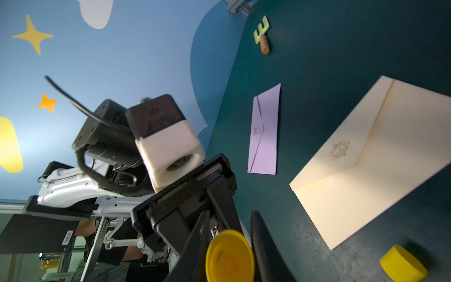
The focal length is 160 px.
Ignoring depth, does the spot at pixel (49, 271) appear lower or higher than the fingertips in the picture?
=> The spot at pixel (49, 271) is lower in the picture.
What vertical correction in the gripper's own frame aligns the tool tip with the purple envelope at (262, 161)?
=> The gripper should go 6.2 inches down.
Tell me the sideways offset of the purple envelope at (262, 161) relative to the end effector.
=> Estimate: 3.5 inches right.
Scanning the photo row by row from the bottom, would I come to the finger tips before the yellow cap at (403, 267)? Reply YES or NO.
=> NO.
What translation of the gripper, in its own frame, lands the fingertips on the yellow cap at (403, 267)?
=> The fingertips will meet the yellow cap at (403, 267) after a gripper-frame move of 6.7 inches right, 3.8 inches down and 0.9 inches forward.
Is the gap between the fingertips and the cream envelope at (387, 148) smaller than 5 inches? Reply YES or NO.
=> NO
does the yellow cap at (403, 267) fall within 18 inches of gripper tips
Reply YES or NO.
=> YES
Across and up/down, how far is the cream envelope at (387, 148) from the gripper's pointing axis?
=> The gripper should go 8.0 inches right and 0.9 inches down.
